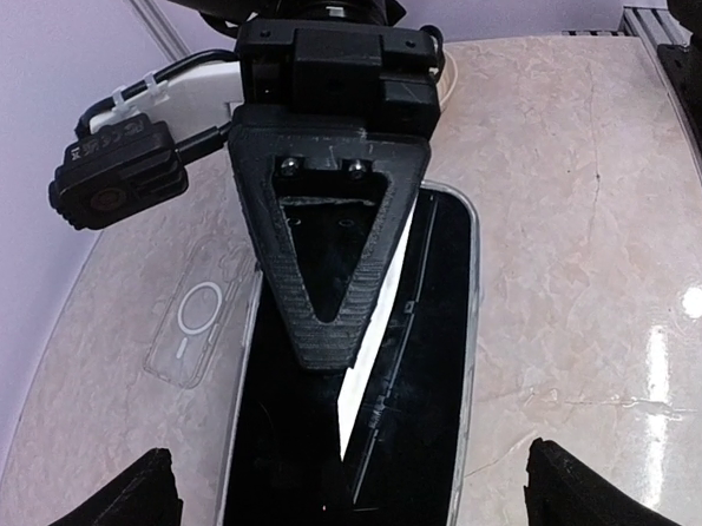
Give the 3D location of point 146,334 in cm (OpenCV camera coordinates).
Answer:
(-20.6, 7.2, 38.2)

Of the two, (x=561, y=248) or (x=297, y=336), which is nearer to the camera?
(x=297, y=336)

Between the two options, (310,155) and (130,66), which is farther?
(130,66)

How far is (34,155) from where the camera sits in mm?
448

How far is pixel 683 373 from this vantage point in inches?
7.81

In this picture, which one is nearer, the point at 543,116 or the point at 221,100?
the point at 221,100

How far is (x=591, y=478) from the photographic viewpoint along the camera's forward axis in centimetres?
6.9

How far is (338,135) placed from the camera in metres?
0.13

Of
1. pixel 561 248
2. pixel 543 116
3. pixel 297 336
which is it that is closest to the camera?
pixel 297 336

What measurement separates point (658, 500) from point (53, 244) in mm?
700

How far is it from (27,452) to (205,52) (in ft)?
1.66

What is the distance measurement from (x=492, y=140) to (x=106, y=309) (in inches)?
17.91

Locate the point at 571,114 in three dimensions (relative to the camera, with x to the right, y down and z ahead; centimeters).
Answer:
(20.9, -14.1, 34.1)

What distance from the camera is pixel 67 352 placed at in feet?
1.38

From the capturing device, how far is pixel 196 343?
0.35 meters

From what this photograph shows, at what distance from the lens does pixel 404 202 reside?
0.12 metres

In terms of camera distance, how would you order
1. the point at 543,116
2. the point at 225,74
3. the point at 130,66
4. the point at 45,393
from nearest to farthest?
1. the point at 225,74
2. the point at 543,116
3. the point at 45,393
4. the point at 130,66

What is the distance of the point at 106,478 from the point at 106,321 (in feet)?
0.60

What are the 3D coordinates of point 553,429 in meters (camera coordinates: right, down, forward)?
(0.122, 0.100, 0.217)

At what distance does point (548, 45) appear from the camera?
411 mm

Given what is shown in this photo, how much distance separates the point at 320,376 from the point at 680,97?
1.407ft

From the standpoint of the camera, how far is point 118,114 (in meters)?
0.13

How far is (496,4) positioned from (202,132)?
0.51 meters
